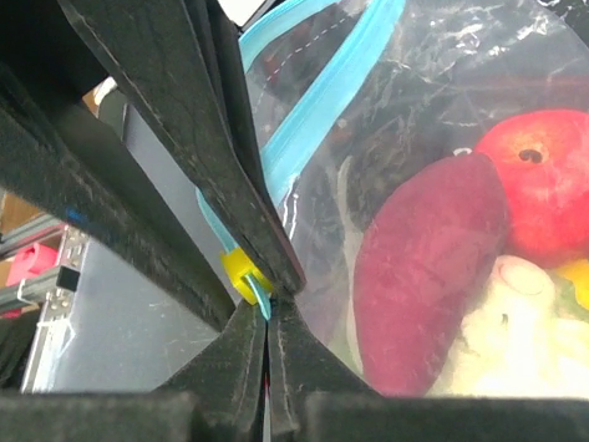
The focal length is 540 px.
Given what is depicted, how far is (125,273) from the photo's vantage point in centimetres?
66.9

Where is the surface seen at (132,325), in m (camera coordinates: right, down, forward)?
(-0.187, 0.121, 0.614)

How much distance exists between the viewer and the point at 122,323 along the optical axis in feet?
2.060

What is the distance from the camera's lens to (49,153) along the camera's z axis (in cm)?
9.4

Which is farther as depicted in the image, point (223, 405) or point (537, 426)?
point (223, 405)

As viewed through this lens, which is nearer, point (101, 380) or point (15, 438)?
point (15, 438)

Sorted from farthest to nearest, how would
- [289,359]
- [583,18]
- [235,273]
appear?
[583,18] > [235,273] > [289,359]

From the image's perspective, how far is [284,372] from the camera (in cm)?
8.6

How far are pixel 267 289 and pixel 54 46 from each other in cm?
6.8

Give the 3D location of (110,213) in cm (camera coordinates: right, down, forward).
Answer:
(-3.6, -0.1, 10.4)

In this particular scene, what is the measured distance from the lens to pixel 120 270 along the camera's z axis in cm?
68.0

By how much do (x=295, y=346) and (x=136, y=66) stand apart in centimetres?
5.7

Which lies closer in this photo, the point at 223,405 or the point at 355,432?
the point at 355,432

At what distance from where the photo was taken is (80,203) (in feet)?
0.331

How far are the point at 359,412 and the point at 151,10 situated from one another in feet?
0.256

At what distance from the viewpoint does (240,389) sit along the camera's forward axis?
0.258 ft

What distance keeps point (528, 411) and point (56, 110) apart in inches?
3.66

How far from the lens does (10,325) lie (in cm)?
100.3

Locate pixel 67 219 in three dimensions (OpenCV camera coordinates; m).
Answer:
(-0.044, 0.000, 0.103)

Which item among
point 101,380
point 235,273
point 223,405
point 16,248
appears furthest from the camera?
point 16,248

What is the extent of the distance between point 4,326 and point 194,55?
107.8cm

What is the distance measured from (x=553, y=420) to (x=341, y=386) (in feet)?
0.168

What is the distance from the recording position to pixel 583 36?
1.291 ft
